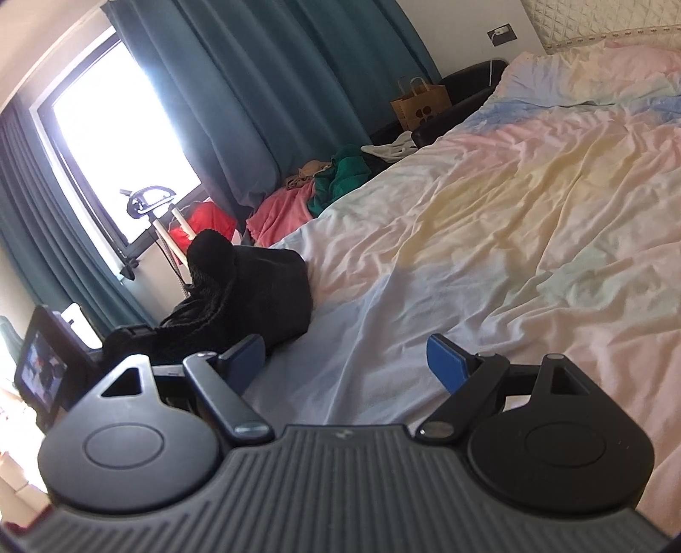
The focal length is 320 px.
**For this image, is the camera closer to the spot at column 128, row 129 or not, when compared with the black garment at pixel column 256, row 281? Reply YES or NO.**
NO

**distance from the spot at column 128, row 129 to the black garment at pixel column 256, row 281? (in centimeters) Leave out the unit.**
175.8

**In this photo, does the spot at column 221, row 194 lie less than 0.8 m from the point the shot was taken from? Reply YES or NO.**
NO

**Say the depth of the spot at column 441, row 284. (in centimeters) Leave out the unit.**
35.5

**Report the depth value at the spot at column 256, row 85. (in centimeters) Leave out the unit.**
147.9

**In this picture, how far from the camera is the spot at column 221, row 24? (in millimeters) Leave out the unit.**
1295

